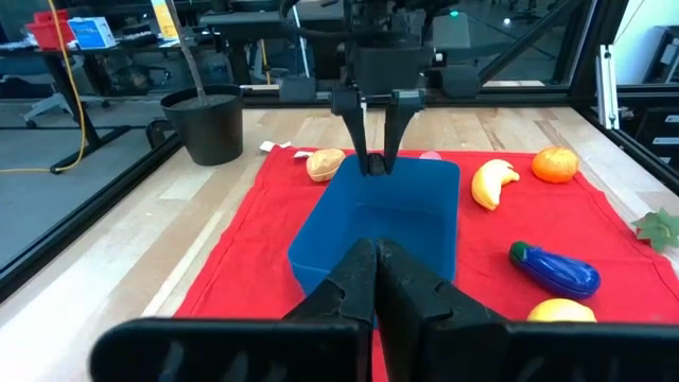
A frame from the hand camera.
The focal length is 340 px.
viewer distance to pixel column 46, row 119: 315.0 cm
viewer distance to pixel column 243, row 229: 39.5 cm
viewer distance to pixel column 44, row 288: 33.4 cm
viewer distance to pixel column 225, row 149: 52.4 cm
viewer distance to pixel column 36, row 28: 196.5 cm
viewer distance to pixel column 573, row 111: 63.7 cm
